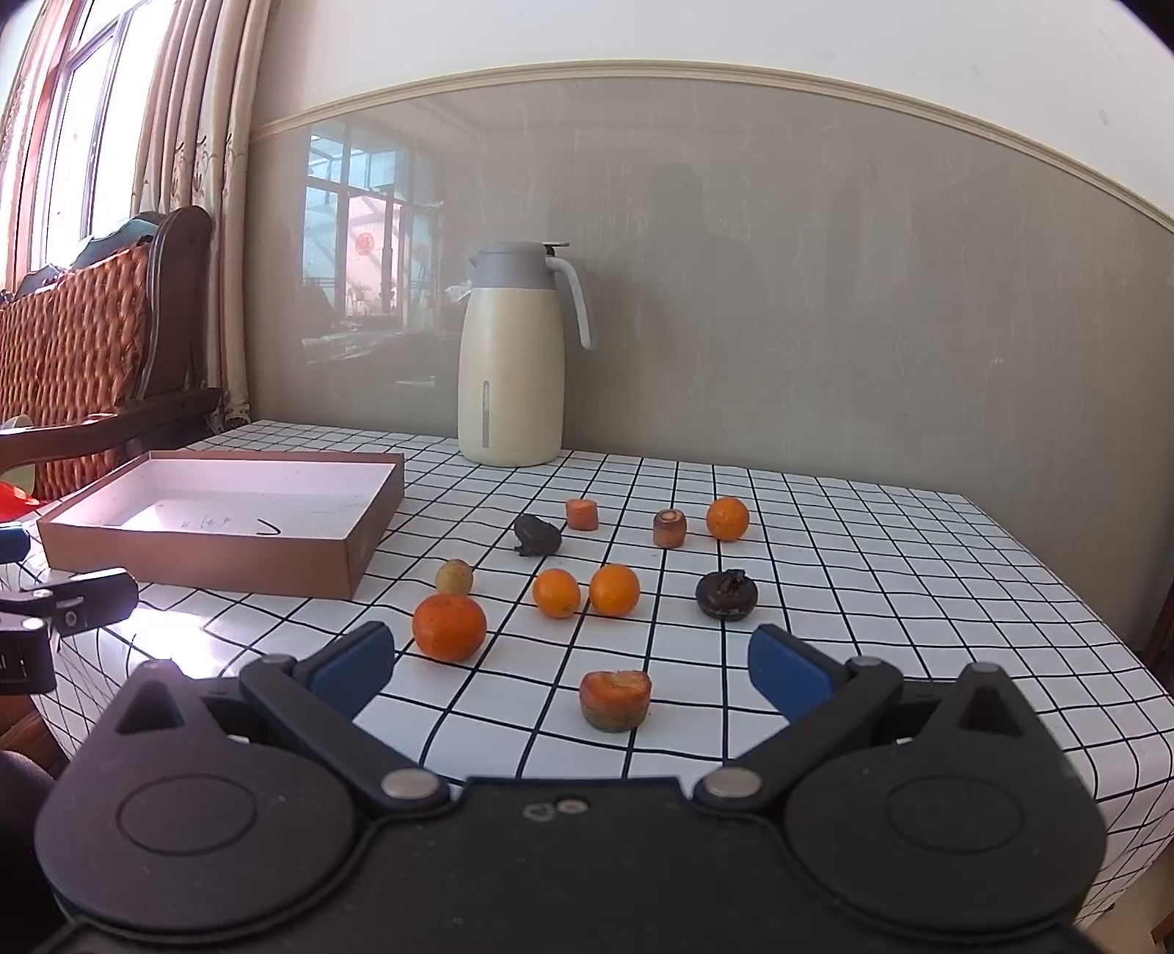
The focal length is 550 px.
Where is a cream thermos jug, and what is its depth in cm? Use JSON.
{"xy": [511, 360], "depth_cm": 61.9}
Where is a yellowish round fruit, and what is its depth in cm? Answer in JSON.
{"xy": [453, 577], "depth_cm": 36.1}
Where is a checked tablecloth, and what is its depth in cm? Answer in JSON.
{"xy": [844, 558], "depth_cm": 45.5}
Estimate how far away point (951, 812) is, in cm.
4.4
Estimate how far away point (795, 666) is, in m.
0.108
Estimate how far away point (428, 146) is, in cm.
68.2
